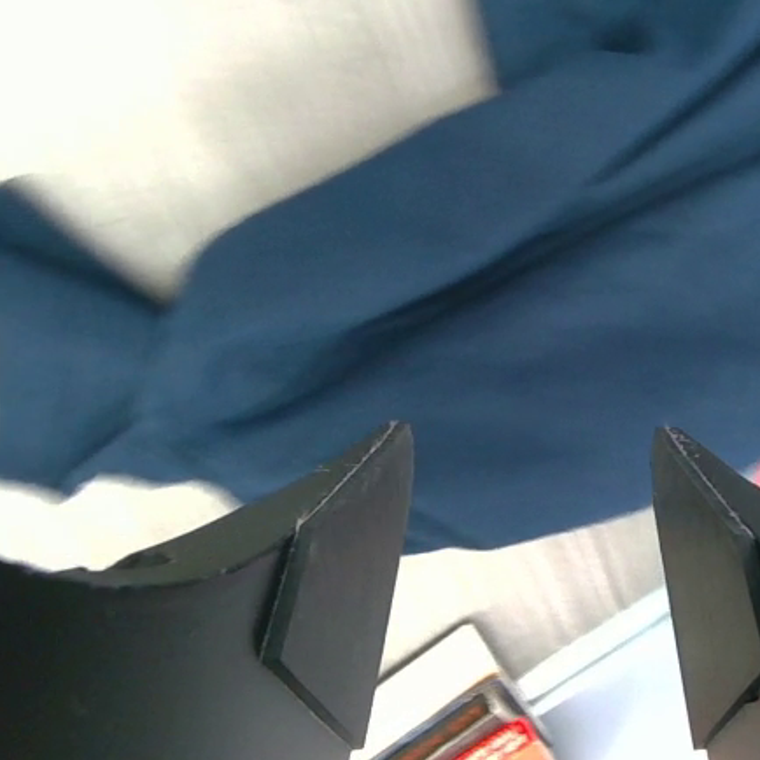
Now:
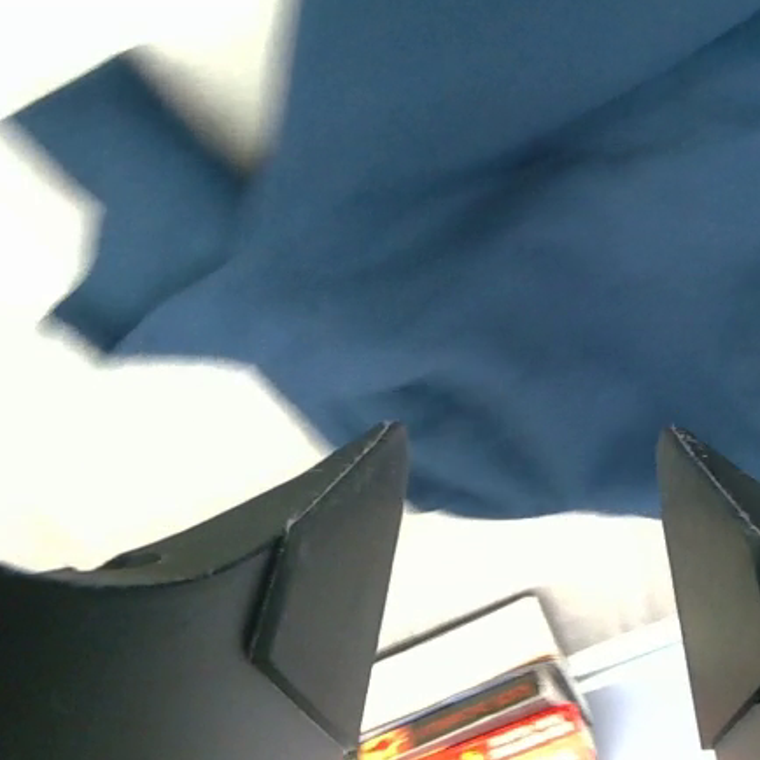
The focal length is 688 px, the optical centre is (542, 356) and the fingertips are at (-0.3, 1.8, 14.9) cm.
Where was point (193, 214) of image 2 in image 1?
[121, 344]
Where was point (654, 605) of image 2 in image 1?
[586, 613]
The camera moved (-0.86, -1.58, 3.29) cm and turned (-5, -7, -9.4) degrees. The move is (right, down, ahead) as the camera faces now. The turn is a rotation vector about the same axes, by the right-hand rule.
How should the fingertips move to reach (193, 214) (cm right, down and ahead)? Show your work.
Match in image 1: (121, 344)
Lens distortion: too large to triangulate
Depth by eye ≈ 22.4 cm
Right of the camera ≈ -11.5 cm
Down from the camera ≈ -4.7 cm
From the fingertips = (right, down, depth) - fingertips = (-11.5, -4.7, 22.4) - (-0.3, 1.8, 14.9) = (-11.2, -6.5, 7.5) cm
If I closed now, would that point be between the fingertips? no
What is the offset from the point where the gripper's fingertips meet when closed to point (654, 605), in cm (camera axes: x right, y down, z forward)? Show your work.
Match in image 1: (586, 613)
Lens distortion: small
With the camera's turn undone = (586, 613) rotated by (5, 7, 9.4) degrees = (631, 560)
Shift in y = 560 - 605 = -45 px
Pixels from centre = 560 - 356 = 204 px
Depth = (focal length × move down - pixels from centre × move ahead) / shift = (688 × (-1.58) - 204 × 3.29) / (-45) = (-1087.04 - 671.16) / (-45) = -1758.2 / (-45) = 39.1 cm
Right of the camera = (x - centre x) × depth / focal length = (654 - 542) × 39.1 / 688 = 6.4 cm
Down from the camera = (y - centre y) × depth / focal length = (605 - 356) × 39.1 / 688 = 14.2 cm
From the fingertips = (right, down, depth) - fingertips = (6.4, 14.2, 39.1) - (-0.3, 1.8, 14.9) = (6.7, 12.4, 24.2) cm
If I closed now, would that point be between the fingertips? no
